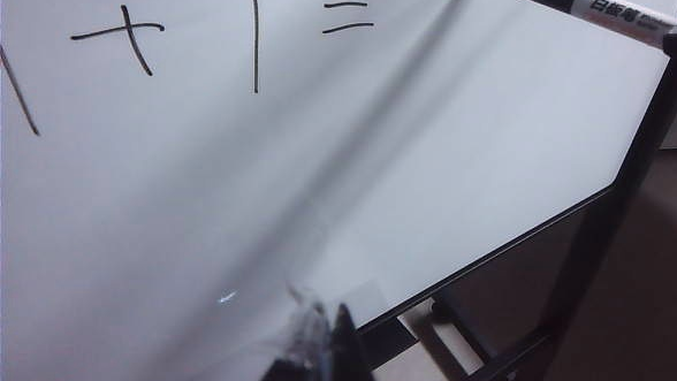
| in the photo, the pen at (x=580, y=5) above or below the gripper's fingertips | above |
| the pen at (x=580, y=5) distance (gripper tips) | 9 inches |
